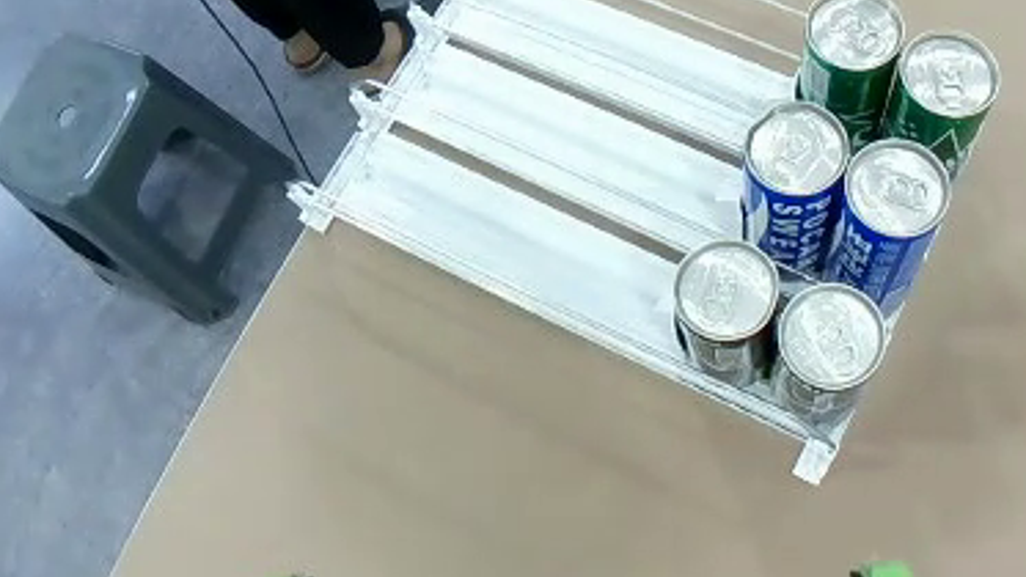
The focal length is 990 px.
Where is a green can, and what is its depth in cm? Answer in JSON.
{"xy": [947, 83], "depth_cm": 47.2}
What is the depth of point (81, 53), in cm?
136.4
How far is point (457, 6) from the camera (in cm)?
69.0
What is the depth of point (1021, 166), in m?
0.600
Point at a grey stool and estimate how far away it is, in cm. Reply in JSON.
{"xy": [97, 116], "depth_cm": 131.8}
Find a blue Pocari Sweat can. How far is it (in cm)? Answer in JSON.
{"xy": [793, 152], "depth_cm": 47.3}
